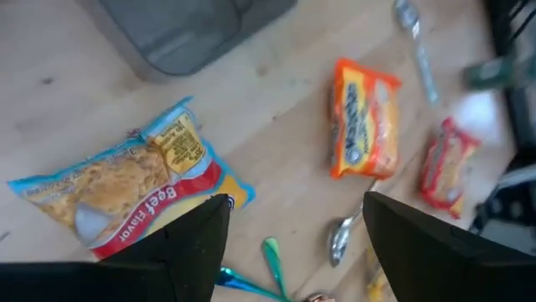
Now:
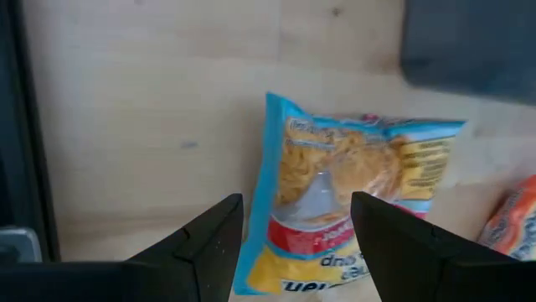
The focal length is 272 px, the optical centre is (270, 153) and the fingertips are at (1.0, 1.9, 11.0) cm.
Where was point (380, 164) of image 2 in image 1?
[135, 168]
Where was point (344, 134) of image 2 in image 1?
[82, 172]
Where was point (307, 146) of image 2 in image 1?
[50, 199]
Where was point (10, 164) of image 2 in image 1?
out of view
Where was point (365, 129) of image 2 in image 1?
[116, 150]
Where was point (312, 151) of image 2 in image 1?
[58, 200]
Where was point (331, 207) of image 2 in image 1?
[108, 220]
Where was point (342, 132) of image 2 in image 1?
[79, 172]
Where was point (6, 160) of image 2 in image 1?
out of view
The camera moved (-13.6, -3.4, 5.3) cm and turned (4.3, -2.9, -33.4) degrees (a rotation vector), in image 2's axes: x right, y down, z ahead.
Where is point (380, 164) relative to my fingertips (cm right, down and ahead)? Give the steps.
In image 1: (135, 168)
Lens distortion: small
Without the rotation = (135, 168) rotated by (-4.3, 2.9, 33.4) degrees = (159, 116)
Parallax in x = 159 - 380 = -221 px
Pixels from centre = 159 - 270 = -111 px
Depth = (focal length * move right - pixels from centre * move ahead) / parallax = (272 * (-13.6) - (-111) * 5.3) / (-221) = (-3699.2 - (-588.3)) / (-221) = -3110.9 / (-221) = 14.1 cm
Right of the camera = (x - centre x) * depth / focal length = (380 - 270) * 14.1 / 272 = 5.7 cm
Down from the camera = (y - centre y) * depth / focal length = (164 - 153) * 14.1 / 272 = 0.6 cm
Offset = (right, down, depth) - fingertips = (5.7, 0.6, 14.1) - (1.0, 1.9, 11.0) = (4.7, -1.3, 3.1) cm
Between the fingers? no
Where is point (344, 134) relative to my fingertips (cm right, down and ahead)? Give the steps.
In image 1: (82, 172)
Lens distortion: small
Without the rotation = (82, 172) rotated by (-4.3, 2.9, 33.4) degrees = (116, 91)
Parallax in x = 116 - 344 = -228 px
Pixels from centre = 116 - 270 = -154 px
Depth = (focal length * move right - pixels from centre * move ahead) / parallax = (272 * (-13.6) - (-154) * 5.3) / (-228) = (-3699.2 - (-816.2)) / (-228) = -2883 / (-228) = 12.6 cm
Right of the camera = (x - centre x) * depth / focal length = (344 - 270) * 12.6 / 272 = 3.4 cm
Down from the camera = (y - centre y) * depth / focal length = (134 - 153) * 12.6 / 272 = -0.9 cm
Offset = (right, down, depth) - fingertips = (3.4, -0.9, 12.6) - (1.0, 1.9, 11.0) = (2.4, -2.8, 1.6) cm
Between the fingers? no
